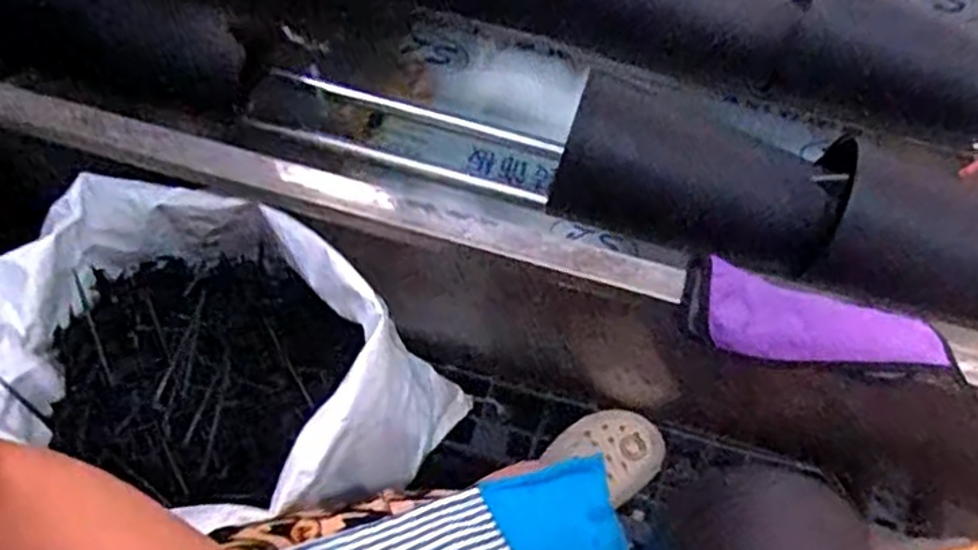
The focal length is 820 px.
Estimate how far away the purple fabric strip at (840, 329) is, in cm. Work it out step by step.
Edge pixels: (685, 293), (965, 380)
Real size ≈ 23.8 cm
Apparent size = √((965 - 685)² + (380 - 293)²) = 293 px
Depth = focal length × real size / apparent size = 820 × 23.8 / 293 = 66.6 cm
